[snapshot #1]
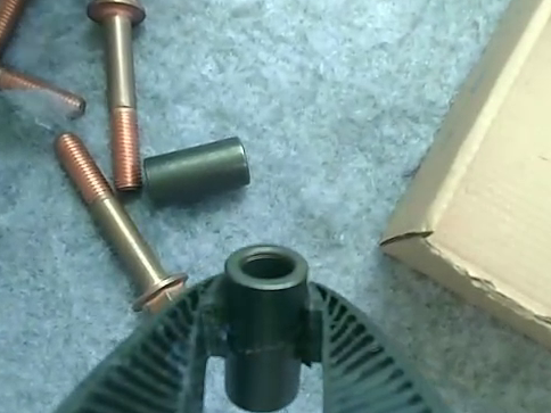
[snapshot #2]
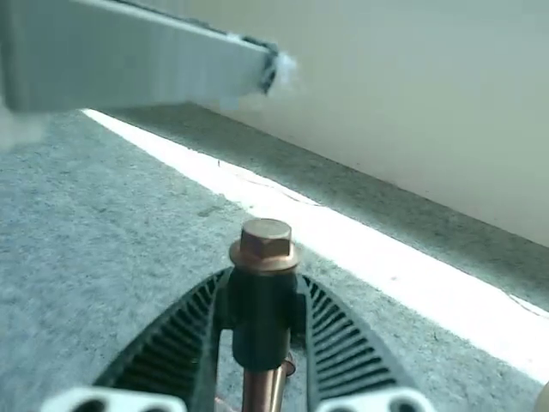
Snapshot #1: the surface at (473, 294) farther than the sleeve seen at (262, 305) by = 51 millimetres
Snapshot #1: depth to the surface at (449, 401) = 180 millimetres
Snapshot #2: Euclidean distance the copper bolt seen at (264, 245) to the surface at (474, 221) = 409 millimetres
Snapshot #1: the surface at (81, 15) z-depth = 198 millimetres
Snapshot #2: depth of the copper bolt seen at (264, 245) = 103 millimetres
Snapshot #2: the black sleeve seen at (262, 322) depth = 110 millimetres
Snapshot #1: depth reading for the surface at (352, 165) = 192 millimetres
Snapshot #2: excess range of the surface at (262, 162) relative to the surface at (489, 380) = 243 millimetres
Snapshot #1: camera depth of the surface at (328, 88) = 197 millimetres
